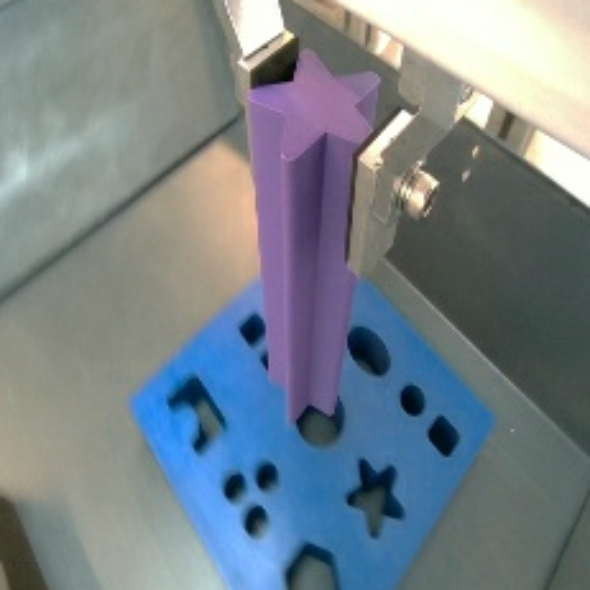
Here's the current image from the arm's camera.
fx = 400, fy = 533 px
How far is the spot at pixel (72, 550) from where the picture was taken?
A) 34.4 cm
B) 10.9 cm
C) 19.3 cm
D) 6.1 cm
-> A
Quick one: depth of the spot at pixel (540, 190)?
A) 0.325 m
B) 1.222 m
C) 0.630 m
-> A
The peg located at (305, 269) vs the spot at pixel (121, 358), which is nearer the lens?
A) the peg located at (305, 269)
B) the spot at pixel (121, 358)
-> A
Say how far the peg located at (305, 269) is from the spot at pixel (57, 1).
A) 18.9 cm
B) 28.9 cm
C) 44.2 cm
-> C
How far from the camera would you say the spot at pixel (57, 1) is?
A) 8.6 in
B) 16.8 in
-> B
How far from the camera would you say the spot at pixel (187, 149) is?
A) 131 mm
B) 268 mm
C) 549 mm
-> C
